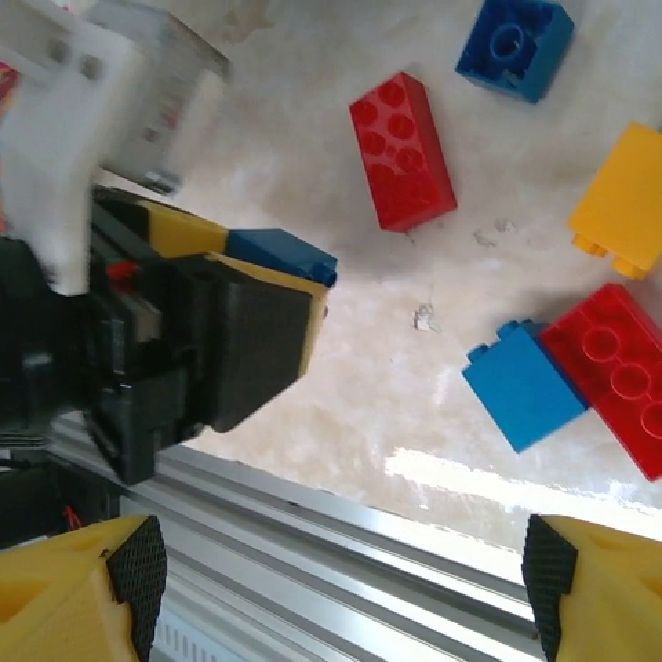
Moving a pointer leftward across the image, is the yellow brick at column 655, row 185 reached after the blue brick at column 517, row 42?
A: yes B: no
B: no
Which direction, right or left from the camera's perspective, does the yellow brick at column 655, row 185 travel if someone pushes it directly away from the blue brick at column 517, row 42?
A: right B: left
A: right
